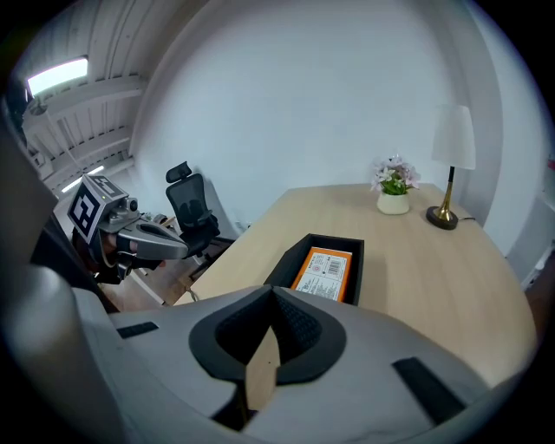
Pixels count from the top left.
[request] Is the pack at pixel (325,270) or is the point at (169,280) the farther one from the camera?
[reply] The point at (169,280), it's more distant.
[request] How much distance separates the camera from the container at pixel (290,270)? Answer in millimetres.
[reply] Close to 233 mm.
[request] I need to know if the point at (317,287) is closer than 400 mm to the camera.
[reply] Yes.
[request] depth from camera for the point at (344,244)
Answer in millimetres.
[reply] Maybe 255 mm.
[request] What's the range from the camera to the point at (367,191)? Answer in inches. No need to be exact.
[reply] The point at (367,191) sits about 24 in away.
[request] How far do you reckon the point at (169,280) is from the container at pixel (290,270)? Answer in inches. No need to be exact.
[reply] It comes to 81 in.
